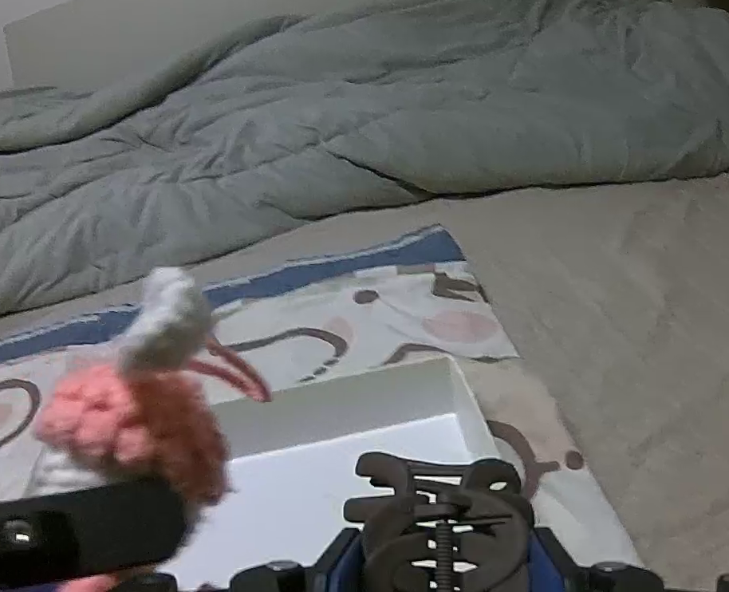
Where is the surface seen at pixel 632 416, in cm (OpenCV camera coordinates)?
(20.3, 8.9, 41.2)

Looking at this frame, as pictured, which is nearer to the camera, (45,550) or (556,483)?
(45,550)

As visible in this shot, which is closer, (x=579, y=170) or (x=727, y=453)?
(x=727, y=453)

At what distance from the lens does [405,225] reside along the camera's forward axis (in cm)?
73.9

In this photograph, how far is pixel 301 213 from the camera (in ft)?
2.572

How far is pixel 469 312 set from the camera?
51.9cm

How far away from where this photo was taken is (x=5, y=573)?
0.081 metres

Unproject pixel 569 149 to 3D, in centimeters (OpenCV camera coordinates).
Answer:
(28.0, -21.3, 78.5)

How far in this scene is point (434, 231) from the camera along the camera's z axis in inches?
27.14

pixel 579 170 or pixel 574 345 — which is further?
pixel 579 170

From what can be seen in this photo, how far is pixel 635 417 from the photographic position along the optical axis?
0.411 m

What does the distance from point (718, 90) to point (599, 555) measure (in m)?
0.819

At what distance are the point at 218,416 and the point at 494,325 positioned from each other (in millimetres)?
242

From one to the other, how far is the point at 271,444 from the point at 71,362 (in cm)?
27.9

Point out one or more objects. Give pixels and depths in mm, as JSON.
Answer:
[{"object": "patterned blanket", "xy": [359, 320], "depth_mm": 540}, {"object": "grey duvet", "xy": [278, 144], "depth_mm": 783}, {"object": "doll", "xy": [135, 424], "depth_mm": 124}]

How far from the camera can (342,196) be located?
78.6 centimetres

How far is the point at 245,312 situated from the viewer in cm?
57.6

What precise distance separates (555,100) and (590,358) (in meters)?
0.509
